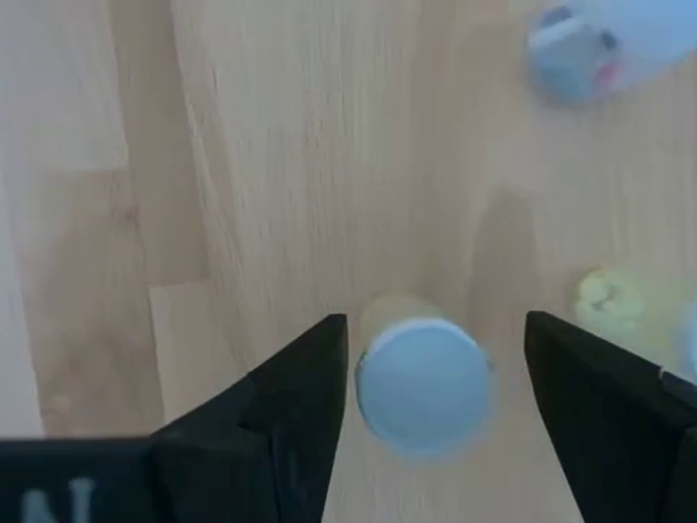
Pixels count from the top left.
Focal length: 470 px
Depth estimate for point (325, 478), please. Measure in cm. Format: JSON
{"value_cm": 8.7}

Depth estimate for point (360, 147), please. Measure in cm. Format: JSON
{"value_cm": 14.8}

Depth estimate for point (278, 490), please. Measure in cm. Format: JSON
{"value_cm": 6.1}

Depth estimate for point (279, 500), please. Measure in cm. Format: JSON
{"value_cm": 6.2}

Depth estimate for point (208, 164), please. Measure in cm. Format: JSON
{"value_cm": 14.9}

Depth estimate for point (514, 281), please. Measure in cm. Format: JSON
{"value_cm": 14.9}

